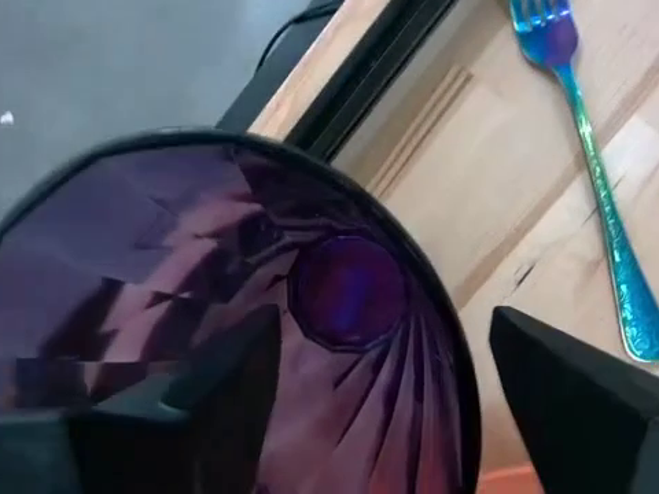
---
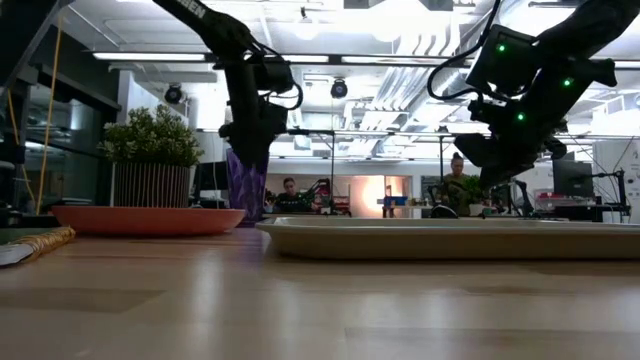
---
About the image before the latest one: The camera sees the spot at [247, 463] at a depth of 8.5 cm.
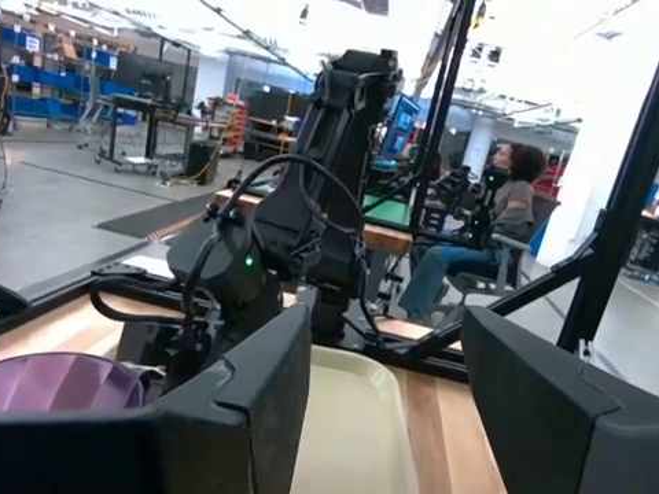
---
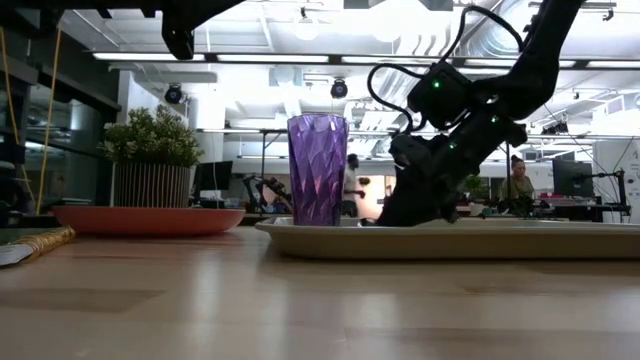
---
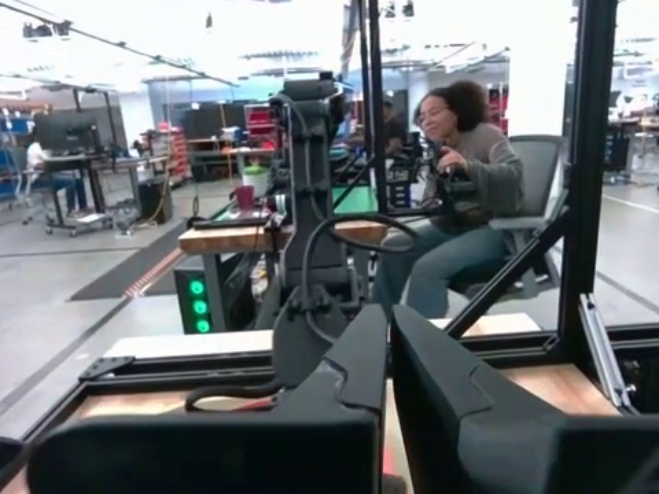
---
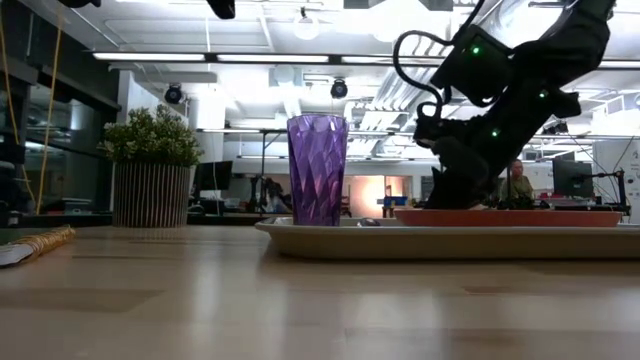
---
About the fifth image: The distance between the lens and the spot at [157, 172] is 553.5 cm.
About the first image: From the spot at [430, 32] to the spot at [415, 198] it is 7.7 cm.
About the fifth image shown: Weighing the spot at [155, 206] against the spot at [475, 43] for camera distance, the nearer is the spot at [475, 43].
